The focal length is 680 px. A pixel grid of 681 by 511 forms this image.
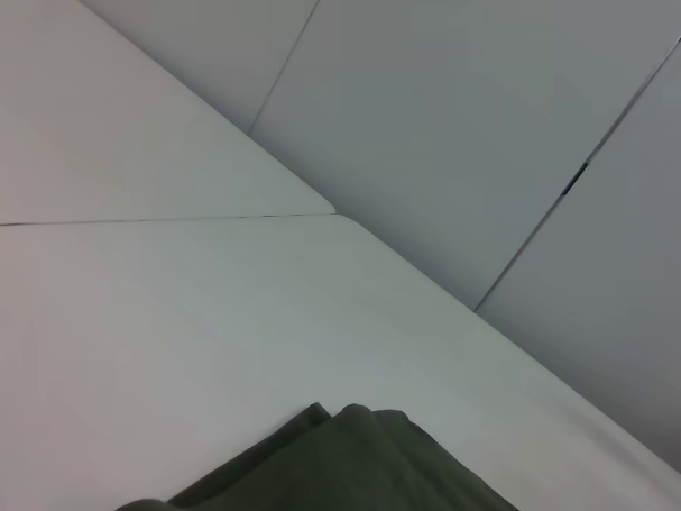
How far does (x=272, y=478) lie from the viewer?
30.4cm

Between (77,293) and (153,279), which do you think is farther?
(153,279)

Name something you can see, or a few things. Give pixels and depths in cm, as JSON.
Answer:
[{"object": "pale grey panelled wall", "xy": [465, 126], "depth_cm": 81.6}]

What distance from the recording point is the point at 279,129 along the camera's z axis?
0.926 metres

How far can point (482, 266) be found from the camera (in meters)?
0.823

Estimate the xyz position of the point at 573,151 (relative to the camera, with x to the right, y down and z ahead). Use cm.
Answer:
(25.8, -11.6, 76.7)

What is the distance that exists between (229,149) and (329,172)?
144mm

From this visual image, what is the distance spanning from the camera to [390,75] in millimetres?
850

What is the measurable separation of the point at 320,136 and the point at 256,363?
1.672ft

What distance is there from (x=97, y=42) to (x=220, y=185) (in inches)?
14.03

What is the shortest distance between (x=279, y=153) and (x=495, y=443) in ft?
1.730

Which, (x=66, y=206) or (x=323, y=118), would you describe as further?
(x=323, y=118)

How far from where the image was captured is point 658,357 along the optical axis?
75.3 cm

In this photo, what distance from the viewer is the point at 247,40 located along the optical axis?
93.2 cm

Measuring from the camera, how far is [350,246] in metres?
0.752

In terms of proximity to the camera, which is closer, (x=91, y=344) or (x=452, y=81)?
(x=91, y=344)

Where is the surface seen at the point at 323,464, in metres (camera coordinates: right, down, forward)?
(-0.008, 0.099, 0.322)

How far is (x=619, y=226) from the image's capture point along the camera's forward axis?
2.478 ft
